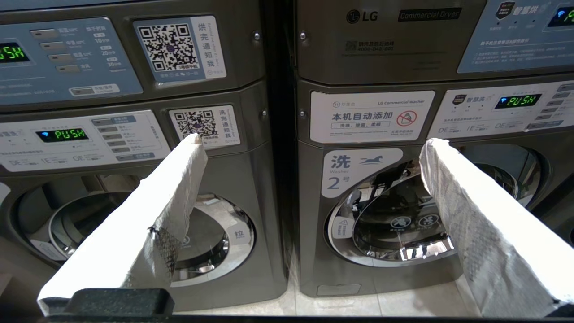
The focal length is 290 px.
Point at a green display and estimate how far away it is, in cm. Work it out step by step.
Location: (64, 135)
Endpoints: (40, 137), (85, 133)
Size in pixels = sqrt((85 - 40)**2 + (137 - 133)**2) = 45 px
Physical size ~ 7.3 cm
Distance = focal length * physical size / size in pixels = 290 * 7.3 / 45 = 47.0 cm
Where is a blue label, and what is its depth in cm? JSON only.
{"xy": [523, 36], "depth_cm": 38.8}
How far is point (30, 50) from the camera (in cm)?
36.1
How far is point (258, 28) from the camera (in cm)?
39.7
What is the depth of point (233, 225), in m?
0.740
